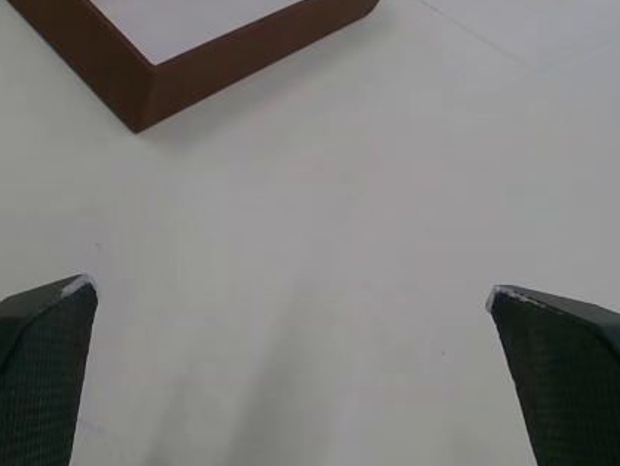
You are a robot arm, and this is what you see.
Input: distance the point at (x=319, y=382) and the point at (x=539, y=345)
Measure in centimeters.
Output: ~7.6 cm
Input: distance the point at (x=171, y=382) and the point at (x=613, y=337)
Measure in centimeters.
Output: ~9.7 cm
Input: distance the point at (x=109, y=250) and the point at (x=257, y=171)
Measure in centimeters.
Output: ~5.7 cm
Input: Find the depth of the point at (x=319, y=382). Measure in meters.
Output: Maybe 0.155 m.
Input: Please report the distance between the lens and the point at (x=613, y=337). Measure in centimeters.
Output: The point at (x=613, y=337) sits about 7.5 cm away.
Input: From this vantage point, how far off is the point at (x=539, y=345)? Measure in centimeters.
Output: It's 9.0 cm away.
